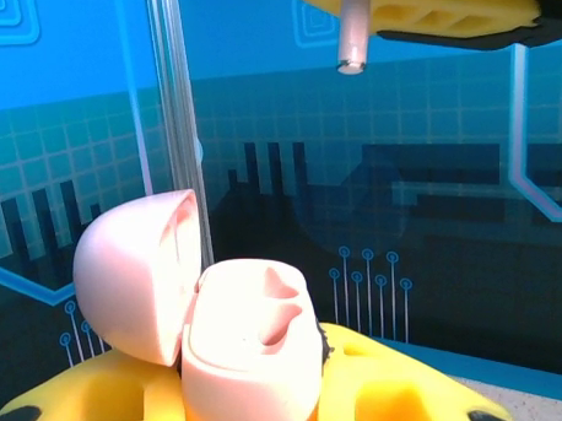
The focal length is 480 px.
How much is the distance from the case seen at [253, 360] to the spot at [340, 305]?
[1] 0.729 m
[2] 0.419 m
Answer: [1] 0.729 m
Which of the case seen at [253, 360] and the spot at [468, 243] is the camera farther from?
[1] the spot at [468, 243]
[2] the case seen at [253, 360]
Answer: [1] the spot at [468, 243]
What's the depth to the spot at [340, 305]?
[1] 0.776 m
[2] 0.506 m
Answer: [1] 0.776 m
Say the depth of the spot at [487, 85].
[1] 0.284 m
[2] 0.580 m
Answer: [2] 0.580 m
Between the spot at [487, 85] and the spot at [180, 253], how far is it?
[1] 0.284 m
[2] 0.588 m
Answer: [2] 0.588 m
